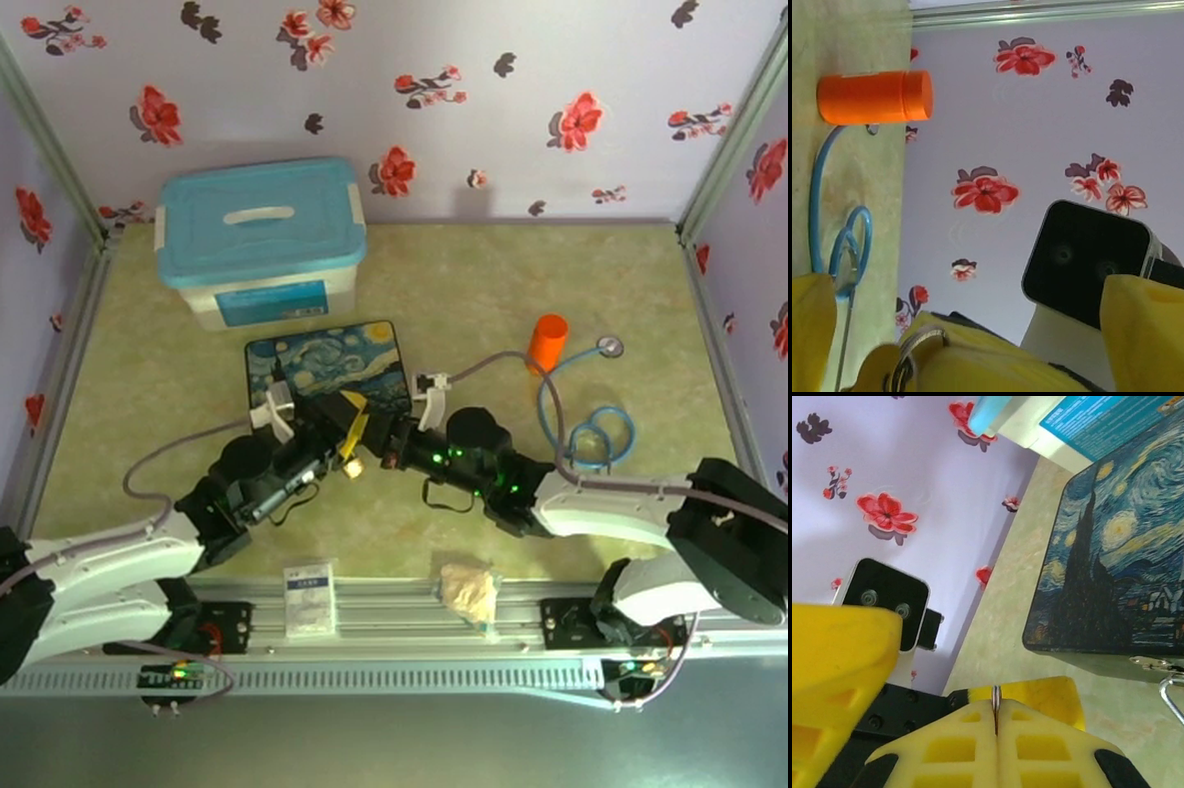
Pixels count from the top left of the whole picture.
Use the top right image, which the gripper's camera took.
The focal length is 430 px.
In the approach direction, what's the distance between the fingertips and the orange cylinder at (875, 97)? Use a full sentence.
Answer:
Moving straight along its axis, the tool tip reaches the level of the orange cylinder at (875, 97) after 31.7cm.
What translation of the gripper, in its own frame, lands the fingertips on the padlock at (899, 363)? Use a full sentence.
Answer:
The displacement from the fingertips to the padlock at (899, 363) in the end-effector frame is 1.3cm to the left, 0.5cm down and 1.9cm back.
How far left or right should I steer the arm to line up with the orange cylinder at (875, 97)? Use a full sentence.
Answer:
The horizontal offset in the image from the tool tip to the orange cylinder at (875, 97) is 9.3cm to the left.
